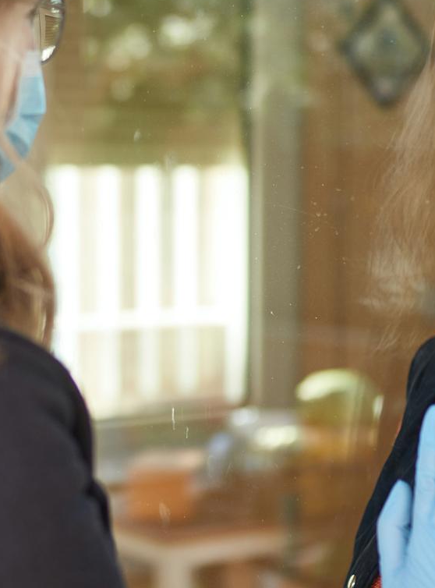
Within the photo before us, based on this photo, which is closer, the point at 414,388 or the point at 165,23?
the point at 414,388

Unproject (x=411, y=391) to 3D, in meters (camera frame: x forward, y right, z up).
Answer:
(1.52, 0.27, -0.14)

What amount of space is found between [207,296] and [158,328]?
0.69ft

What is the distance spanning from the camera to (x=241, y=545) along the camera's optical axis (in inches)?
97.8

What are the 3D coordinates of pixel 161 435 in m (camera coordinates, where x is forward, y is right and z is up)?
(3.26, -0.17, -0.43)

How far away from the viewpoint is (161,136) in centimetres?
364

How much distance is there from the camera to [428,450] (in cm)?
101

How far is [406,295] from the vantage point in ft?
6.07

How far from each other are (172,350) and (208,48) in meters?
1.01

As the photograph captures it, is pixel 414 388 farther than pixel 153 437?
No

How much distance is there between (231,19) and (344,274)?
1793mm

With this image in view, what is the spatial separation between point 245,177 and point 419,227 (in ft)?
4.79

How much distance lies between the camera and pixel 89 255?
11.9 feet

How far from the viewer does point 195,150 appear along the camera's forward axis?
3410 mm

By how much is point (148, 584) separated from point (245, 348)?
2.89 ft

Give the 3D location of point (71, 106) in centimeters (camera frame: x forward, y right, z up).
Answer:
(360, -48, 62)

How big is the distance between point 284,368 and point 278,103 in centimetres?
88

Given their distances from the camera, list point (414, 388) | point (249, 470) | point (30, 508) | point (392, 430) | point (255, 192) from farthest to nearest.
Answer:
point (249, 470), point (255, 192), point (392, 430), point (414, 388), point (30, 508)

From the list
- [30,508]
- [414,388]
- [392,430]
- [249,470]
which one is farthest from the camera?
[249,470]

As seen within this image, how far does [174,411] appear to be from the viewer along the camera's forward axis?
3391 mm

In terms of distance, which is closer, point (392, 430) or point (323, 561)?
point (392, 430)

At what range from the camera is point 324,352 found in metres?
2.43

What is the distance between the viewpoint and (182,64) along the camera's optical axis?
3.50 metres
